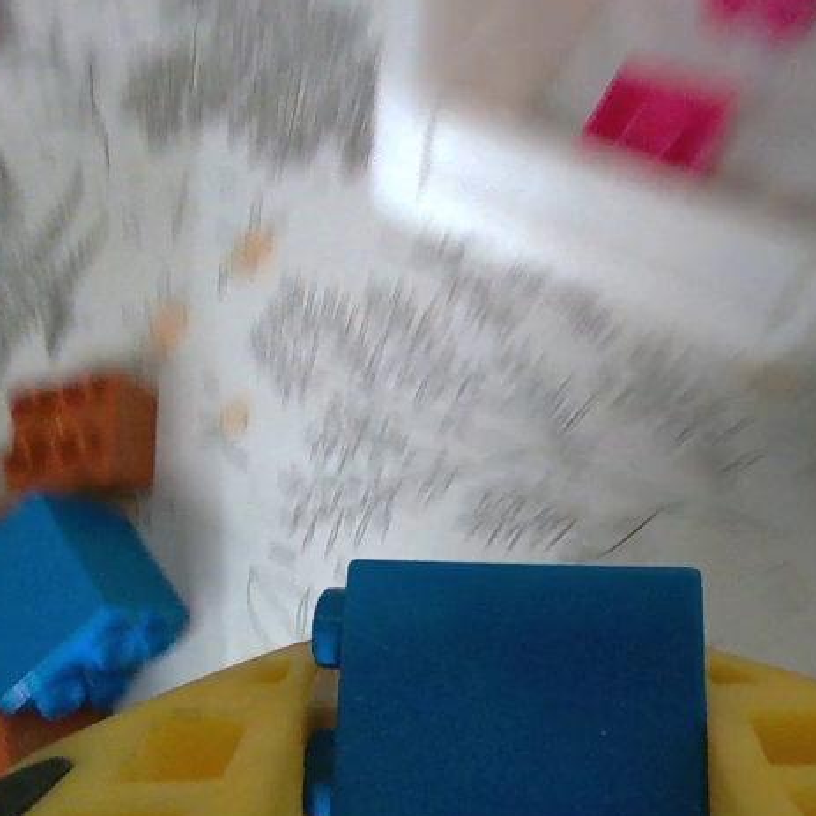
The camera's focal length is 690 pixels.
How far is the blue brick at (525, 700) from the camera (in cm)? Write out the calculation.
Physical size ≈ 3.7 cm
Opposite edges: (339, 700), (705, 700)
Apparent size = 705 − 339 = 366 px
Distance from the camera = focal length × physical size ÷ apparent size = 690 × 3.7 ÷ 366 = 7.0 cm
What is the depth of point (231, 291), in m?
0.21
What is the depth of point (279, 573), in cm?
18.0
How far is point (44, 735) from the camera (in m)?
0.15
